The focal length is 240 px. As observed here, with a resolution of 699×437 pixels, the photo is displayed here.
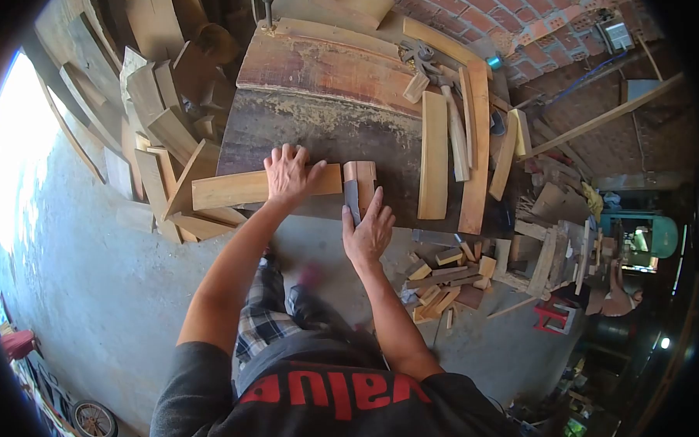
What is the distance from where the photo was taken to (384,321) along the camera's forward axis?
0.398 m

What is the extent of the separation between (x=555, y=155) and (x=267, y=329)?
2.218 m

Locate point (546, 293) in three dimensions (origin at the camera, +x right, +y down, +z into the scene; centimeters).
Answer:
(125.4, 47.3, 107.4)

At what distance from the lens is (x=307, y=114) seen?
19.26 inches

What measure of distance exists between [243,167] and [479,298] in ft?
5.599

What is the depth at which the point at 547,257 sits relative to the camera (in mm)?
1095

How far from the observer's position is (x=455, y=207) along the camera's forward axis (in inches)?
22.89

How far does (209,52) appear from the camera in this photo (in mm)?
676

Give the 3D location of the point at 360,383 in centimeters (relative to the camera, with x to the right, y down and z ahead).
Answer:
(1.4, 19.6, 23.5)

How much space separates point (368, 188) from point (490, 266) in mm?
1382

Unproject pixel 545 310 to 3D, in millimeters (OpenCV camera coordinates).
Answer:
(2096, 983, 1757)

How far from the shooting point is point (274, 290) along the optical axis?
0.686 meters

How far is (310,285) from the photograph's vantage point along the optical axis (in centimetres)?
115.8

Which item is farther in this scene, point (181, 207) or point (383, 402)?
point (181, 207)

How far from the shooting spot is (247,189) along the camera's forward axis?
0.453 meters

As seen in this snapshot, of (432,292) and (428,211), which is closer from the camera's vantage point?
(428,211)

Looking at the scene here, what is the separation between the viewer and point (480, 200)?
1.834ft

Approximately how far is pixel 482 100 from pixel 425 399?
2.337 ft

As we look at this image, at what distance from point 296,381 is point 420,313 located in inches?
54.24

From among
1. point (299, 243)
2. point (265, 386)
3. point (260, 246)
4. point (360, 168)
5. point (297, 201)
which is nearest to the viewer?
point (265, 386)

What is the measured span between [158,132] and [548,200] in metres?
2.238

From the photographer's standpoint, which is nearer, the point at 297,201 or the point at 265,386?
the point at 265,386

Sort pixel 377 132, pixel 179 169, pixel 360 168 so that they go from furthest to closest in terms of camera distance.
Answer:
1. pixel 179 169
2. pixel 377 132
3. pixel 360 168
